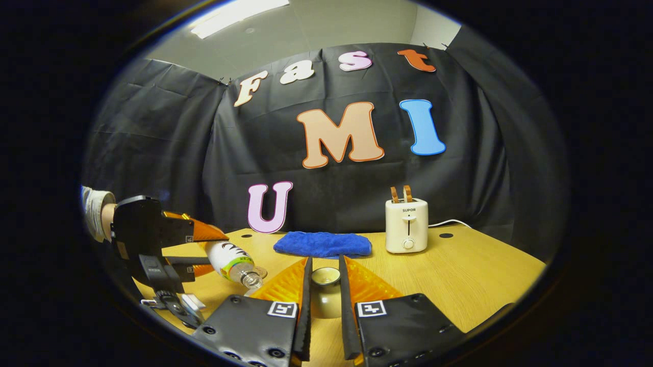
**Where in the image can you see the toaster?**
406,225

